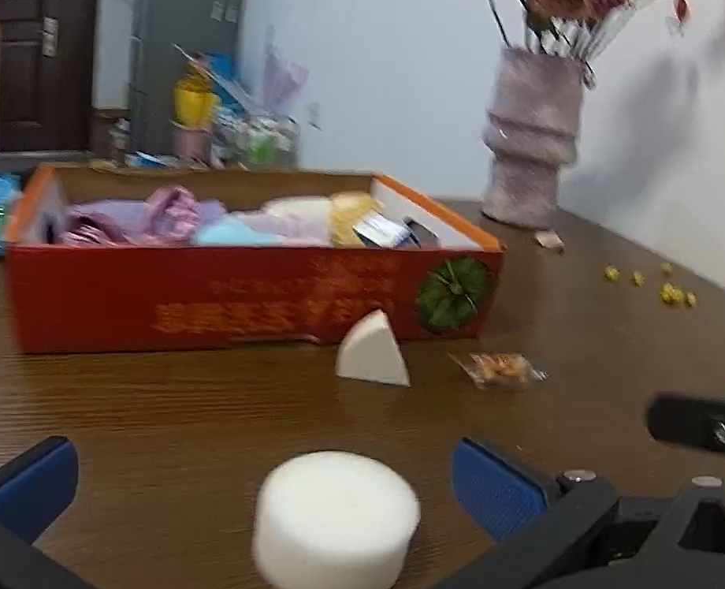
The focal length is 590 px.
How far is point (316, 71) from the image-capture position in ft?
6.632

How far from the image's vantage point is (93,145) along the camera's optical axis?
14.177 feet

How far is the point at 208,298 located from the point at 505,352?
0.218 m

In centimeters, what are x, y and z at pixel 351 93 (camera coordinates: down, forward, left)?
(-62.9, 177.8, 2.1)

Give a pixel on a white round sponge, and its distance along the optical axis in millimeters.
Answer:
[337, 526], 198 millimeters

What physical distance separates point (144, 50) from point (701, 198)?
282.6cm

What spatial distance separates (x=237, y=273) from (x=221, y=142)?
2120 mm

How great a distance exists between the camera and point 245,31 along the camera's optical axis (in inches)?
110.57

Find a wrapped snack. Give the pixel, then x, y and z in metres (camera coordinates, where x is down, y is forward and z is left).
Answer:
[503, 368], at (0.048, 0.378, -0.093)

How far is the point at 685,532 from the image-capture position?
76 mm

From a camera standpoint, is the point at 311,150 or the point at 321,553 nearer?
the point at 321,553

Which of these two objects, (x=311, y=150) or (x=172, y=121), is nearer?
(x=311, y=150)

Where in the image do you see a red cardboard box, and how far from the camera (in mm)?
(239, 300), 349 mm

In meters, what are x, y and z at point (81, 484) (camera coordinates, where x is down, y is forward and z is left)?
(0.085, 0.228, 0.121)

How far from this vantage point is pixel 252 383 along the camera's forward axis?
1.094 ft

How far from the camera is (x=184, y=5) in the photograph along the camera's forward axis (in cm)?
274.0

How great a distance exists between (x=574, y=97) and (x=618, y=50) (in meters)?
0.234

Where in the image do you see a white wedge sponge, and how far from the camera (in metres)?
(373, 352), 0.351 metres

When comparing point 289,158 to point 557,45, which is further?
point 289,158

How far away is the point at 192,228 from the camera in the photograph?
410 millimetres

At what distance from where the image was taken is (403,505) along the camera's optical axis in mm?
213
